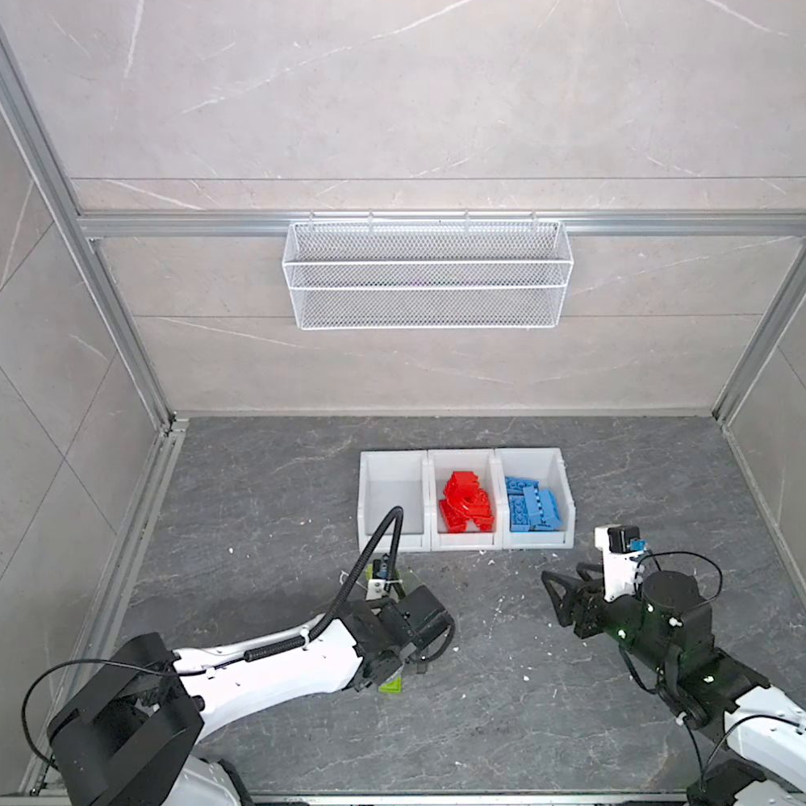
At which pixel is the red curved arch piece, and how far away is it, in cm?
(464, 501), 101.2 cm
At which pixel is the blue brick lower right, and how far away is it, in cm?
(534, 508), 101.3 cm
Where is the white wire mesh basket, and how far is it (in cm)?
(336, 280), 90.3 cm
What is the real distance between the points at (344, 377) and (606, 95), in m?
0.653
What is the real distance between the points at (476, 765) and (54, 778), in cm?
58.4
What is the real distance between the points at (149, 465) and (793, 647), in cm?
121.4
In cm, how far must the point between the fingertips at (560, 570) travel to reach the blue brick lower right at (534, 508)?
19.7
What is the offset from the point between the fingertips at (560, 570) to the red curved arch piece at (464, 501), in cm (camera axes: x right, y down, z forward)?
-12.1, -8.6, 18.3
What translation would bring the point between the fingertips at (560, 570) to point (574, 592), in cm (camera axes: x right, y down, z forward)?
-0.6, 1.1, -9.8
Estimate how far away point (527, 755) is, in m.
0.815
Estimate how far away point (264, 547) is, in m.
1.031
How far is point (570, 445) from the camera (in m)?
1.188
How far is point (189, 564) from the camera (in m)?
1.013
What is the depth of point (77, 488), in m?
0.980
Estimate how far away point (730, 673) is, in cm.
62.1
